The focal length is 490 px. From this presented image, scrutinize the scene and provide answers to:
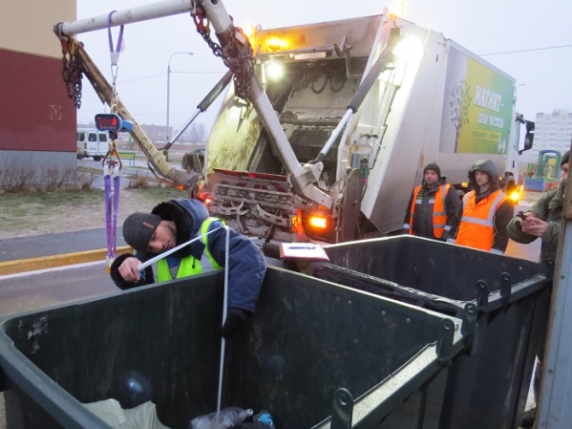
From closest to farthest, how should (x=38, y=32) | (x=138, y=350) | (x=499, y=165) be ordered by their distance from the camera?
(x=138, y=350) < (x=499, y=165) < (x=38, y=32)

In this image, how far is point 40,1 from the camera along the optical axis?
12477 mm

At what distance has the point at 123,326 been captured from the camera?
6.18 ft

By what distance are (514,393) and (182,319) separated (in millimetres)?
1826

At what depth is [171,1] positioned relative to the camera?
3853mm

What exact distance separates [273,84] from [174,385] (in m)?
5.34

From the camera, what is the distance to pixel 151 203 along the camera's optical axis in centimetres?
1096

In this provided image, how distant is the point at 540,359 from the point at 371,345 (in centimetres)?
159

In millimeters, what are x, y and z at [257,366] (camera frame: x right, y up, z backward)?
(-143, -752, -2404)

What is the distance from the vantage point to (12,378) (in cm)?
118

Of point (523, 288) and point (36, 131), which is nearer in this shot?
point (523, 288)

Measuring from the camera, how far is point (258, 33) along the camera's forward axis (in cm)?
658

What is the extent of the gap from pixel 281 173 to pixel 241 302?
14.9 feet

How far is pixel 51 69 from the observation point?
42.0 feet

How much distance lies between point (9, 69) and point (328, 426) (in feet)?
45.1

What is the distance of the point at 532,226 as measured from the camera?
2876mm

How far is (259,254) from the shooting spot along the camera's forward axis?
227cm

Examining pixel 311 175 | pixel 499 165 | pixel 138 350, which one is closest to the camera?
pixel 138 350

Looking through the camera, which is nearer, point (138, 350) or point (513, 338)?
point (138, 350)

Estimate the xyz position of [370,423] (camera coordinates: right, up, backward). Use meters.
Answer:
(0.20, -0.49, -1.15)

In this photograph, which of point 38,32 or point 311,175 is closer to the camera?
point 311,175

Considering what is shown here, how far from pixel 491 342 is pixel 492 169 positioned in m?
2.35

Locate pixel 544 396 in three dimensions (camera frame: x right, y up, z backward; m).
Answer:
(1.24, -0.87, -2.37)
